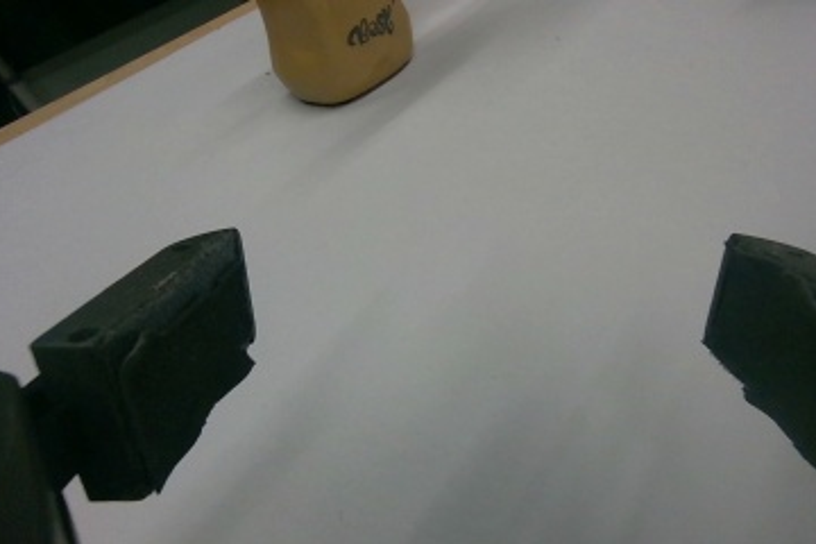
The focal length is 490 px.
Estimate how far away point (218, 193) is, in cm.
24.1
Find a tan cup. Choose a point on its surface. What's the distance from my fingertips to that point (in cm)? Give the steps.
Where the fingertips would meet: at (489, 300), depth: about 11.2 cm
Tan cup: at (338, 39), depth: about 25.3 cm
Forward = object depth - fingertip depth = 25.3 - 11.2 = 14.1 cm
Right of the fingertips: about -6.4 cm
Down from the fingertips: about -12.6 cm
Distance = sqrt(forward^2 + right^2 + down^2) = sqrt(14.1^2 + (-6.4)^2 + (-12.6)^2) = 20.0 cm
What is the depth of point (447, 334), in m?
0.161
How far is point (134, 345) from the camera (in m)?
0.063
